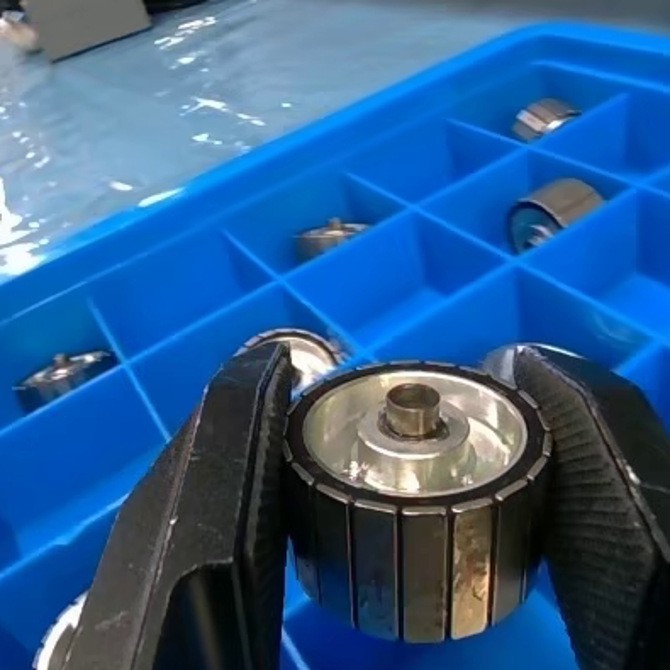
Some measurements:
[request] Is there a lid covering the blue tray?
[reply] No, it's open.
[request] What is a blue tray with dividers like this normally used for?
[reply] It is normally used to keep small parts sorted and separated in their own compartments.
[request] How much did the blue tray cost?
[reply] The photo can't show that.
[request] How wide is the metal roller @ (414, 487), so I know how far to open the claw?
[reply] ~2.9 centimetres
